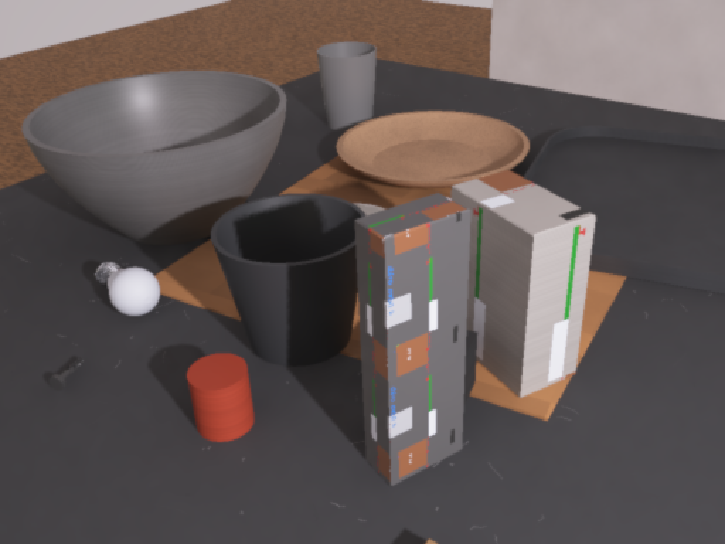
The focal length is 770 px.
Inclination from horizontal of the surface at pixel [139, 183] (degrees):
70°
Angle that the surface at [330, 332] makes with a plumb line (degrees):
10°
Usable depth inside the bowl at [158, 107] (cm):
9 centimeters
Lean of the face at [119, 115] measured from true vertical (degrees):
23°
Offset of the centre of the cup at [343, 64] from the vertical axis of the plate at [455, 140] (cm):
14 centimeters
